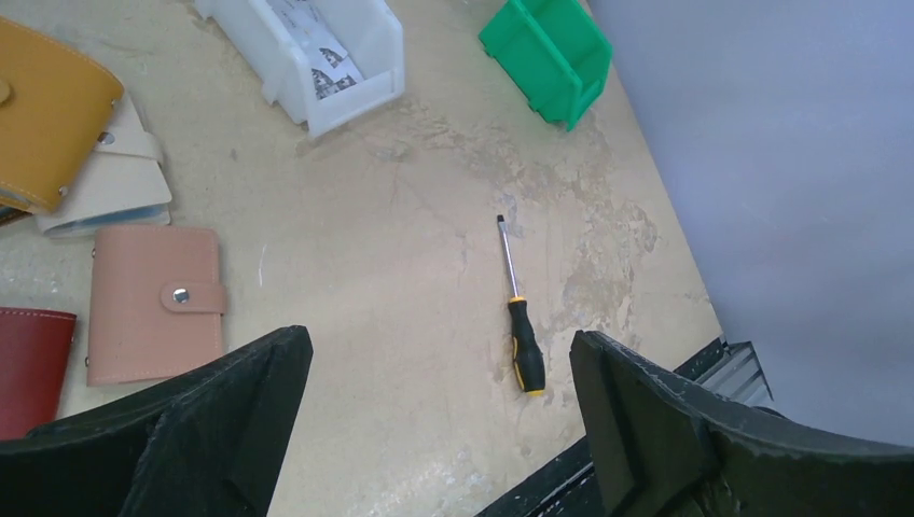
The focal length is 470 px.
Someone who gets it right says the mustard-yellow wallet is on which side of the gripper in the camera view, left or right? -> left
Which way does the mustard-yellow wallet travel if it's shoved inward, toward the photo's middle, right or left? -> right
